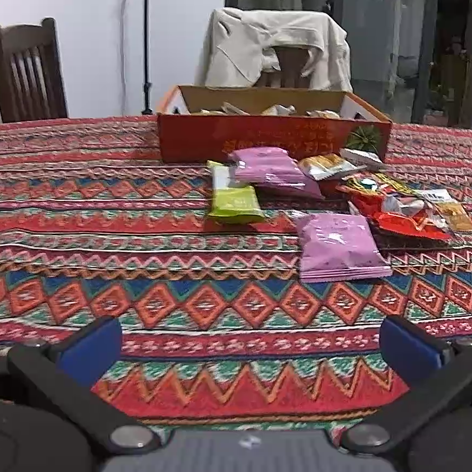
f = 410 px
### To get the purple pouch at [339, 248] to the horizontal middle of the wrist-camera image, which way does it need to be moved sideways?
left

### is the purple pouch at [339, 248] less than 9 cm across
yes

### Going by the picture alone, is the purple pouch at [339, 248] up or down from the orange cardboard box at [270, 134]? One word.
down

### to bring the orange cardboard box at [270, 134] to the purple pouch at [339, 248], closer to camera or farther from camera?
closer

